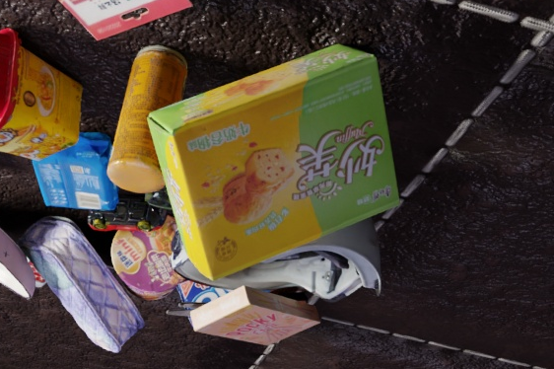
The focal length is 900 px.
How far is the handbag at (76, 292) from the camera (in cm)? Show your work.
Edges: (37, 221), (126, 341)
Physical span ~ 20.7 cm
Apparent span = sqrt((126 - 37)**2 + (341 - 221)**2) = 149 px
Depth = focal length * physical span / apparent span = 900 * 20.7 / 149 = 125.0 cm
